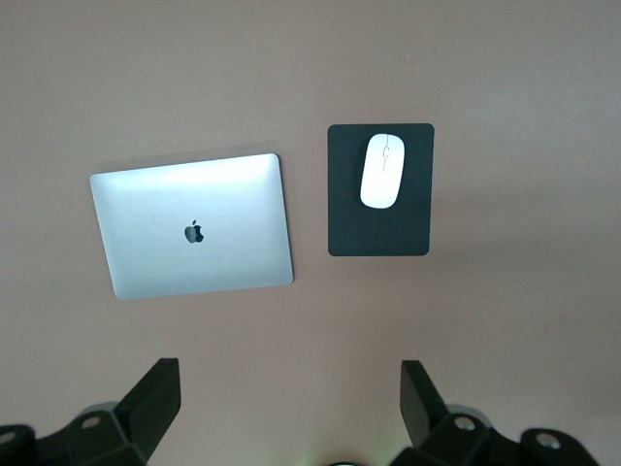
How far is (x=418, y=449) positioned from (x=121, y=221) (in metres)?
0.62

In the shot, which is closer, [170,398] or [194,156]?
[170,398]

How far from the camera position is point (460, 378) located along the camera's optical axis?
66.1 centimetres

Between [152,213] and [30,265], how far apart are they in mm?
242

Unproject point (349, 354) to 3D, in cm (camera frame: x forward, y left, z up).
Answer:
(65.6, -6.3, -20.5)

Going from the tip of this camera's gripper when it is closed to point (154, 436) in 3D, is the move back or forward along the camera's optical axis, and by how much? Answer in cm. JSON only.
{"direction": "back", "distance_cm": 3.9}

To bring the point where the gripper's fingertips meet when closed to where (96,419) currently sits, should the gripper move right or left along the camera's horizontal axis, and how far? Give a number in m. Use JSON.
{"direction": "left", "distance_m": 0.051}

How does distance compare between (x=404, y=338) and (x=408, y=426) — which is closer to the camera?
(x=408, y=426)

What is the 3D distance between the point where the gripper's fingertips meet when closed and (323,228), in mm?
456

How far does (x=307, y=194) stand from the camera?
0.60 meters

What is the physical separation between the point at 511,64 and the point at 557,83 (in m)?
0.08

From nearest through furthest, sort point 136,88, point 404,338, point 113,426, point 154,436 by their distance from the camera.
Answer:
point 113,426 → point 154,436 → point 136,88 → point 404,338

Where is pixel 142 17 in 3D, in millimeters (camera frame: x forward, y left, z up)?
(558, 257, 328)

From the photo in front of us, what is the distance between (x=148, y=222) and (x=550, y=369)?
731mm

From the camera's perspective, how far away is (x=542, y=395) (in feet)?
2.18

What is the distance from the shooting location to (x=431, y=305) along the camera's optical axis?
63.5cm

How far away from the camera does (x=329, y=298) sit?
0.64 metres

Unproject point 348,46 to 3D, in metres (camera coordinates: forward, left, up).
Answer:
(0.559, -0.053, 0.286)

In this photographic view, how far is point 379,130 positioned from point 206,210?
0.30 m

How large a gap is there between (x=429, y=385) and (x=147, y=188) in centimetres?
57.4

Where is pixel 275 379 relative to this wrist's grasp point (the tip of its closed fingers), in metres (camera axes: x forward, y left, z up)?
(0.505, 0.058, -0.191)

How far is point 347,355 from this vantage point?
2.156 ft

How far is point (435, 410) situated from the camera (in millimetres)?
115

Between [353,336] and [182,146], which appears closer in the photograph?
[182,146]

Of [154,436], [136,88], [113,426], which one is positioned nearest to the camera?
[113,426]

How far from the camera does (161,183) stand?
59.5 centimetres

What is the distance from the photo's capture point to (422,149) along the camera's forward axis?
0.58m
